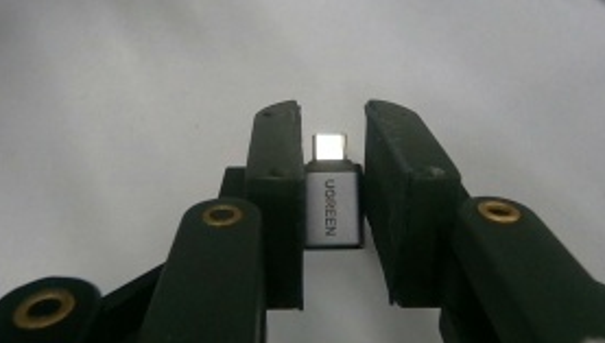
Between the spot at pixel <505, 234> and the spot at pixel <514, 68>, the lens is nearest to the spot at pixel <505, 234>.
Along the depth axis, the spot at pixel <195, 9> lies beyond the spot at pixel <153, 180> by 2.2 centimeters.
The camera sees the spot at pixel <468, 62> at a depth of 13.1 centimeters.
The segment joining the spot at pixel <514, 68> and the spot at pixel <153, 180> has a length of 10.6 centimeters.
